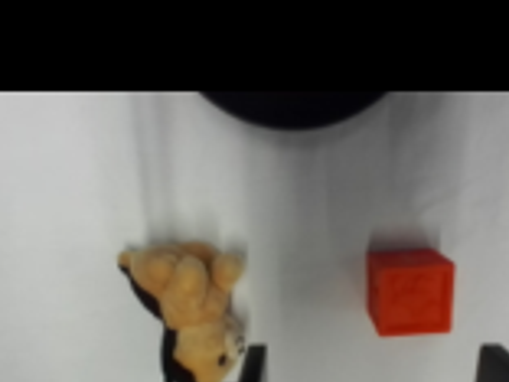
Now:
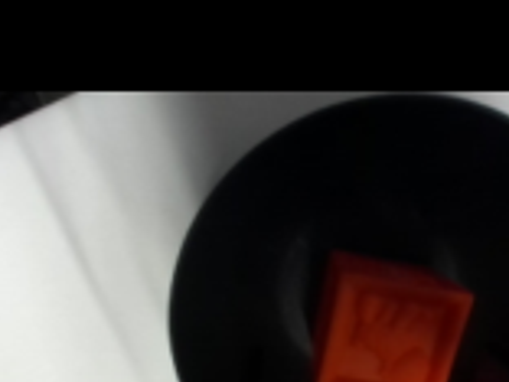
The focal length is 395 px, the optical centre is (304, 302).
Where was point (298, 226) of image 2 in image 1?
out of view
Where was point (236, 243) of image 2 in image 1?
out of view
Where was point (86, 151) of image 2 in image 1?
out of view
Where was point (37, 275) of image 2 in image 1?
out of view
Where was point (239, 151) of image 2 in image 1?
out of view
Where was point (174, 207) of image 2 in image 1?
out of view
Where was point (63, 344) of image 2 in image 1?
out of view
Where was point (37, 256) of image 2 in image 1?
out of view
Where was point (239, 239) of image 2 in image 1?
out of view
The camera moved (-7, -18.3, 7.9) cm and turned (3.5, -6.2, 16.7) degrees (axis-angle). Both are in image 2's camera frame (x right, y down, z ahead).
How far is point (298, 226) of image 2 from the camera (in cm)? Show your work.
Same point in image 1: out of view, so can't triangulate
Depth by eye ≈ 20.2 cm
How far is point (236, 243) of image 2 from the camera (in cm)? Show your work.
Same point in image 1: out of view, so can't triangulate
Depth by eye ≈ 18.1 cm
